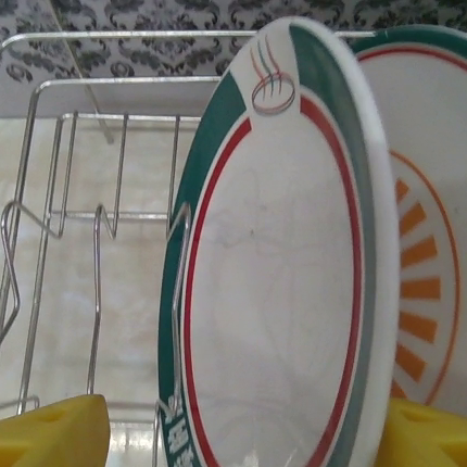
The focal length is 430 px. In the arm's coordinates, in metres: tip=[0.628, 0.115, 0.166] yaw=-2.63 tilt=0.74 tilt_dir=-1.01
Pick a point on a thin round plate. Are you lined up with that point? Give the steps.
Thin round plate: pixel (277, 125)
Spot straight below the gripper: (243, 395)
Gap right in the image: about 0.013 m
Gap up in the image: about 0.085 m
Image right, in the arm's axes = (cos(yaw), sin(yaw)) = (cos(-2.63), sin(-2.63)) = (-0.872, -0.490)
Image up, in the arm's axes = (-sin(yaw), cos(yaw)) = (0.490, -0.872)
Move = gap right * image right + gap up * image up = 0.013 * (-0.872, -0.490) + 0.085 * (0.490, -0.872) = (0.030, -0.080) m
New position = tip + move = (0.628, 0.115) + (0.030, -0.080) = (0.658, 0.035) m
Length of the move = sqrt(0.030^2 + (-0.080)^2) = 0.085 m
Lined up (within 0.02 m)? 0.085 >= 0.02, so no
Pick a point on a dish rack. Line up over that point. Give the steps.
Dish rack: pixel (52, 219)
Spot straight below the gripper: (243, 395)
Gap right in the image: about -0.118 m
Gap up in the image: about 0.104 m
Image right, in the arm's axes = (cos(yaw), sin(yaw)) = (cos(-2.63), sin(-2.63)) = (-0.872, -0.490)
Image up, in the arm's axes = (-sin(yaw), cos(yaw)) = (0.490, -0.872)
Move = gap right * image right + gap up * image up = -0.118 * (-0.872, -0.490) + 0.104 * (0.490, -0.872) = (0.154, -0.033) m
New position = tip + move = (0.628, 0.115) + (0.154, -0.033) = (0.782, 0.082) m
Length of the move = sqrt(0.154^2 + (-0.033)^2) = 0.157 m
Lined up to begin with (within 0.02 m)? 0.157 >= 0.02, so no
